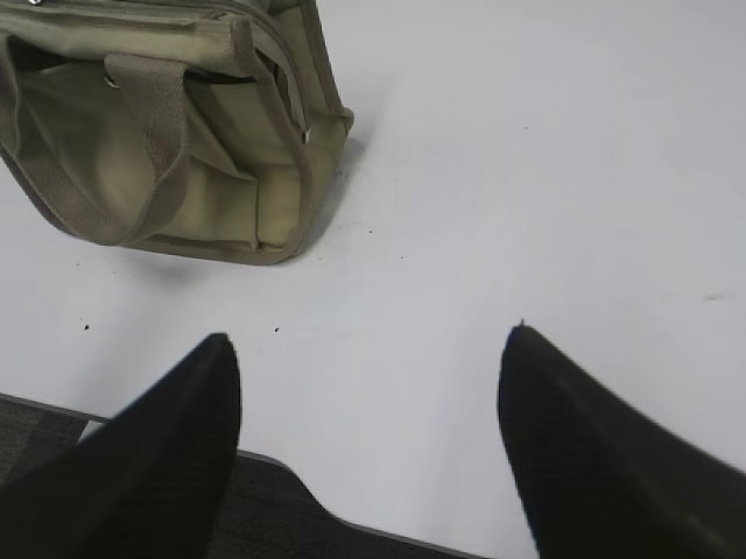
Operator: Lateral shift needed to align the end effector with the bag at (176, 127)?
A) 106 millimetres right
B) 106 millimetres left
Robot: B
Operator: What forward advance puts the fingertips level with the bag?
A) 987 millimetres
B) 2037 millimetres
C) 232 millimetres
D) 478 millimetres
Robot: C
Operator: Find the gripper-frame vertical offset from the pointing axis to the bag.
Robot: 6 millimetres up
